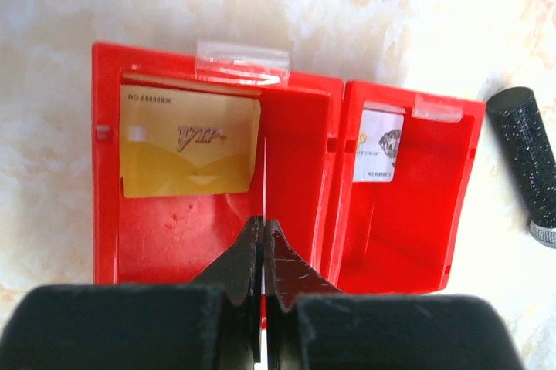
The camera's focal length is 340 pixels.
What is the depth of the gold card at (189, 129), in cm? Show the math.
Physical size ~ 6.6 cm
Endpoints: (187, 194), (191, 92)
Size in the image = sqrt((191 - 187)**2 + (194 - 92)**2) = 102 px
Depth = focal length * physical size / size in the image = 340 * 6.6 / 102 = 22.0 cm
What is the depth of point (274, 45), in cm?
23.4
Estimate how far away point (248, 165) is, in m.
0.237
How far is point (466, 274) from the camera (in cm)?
40.0
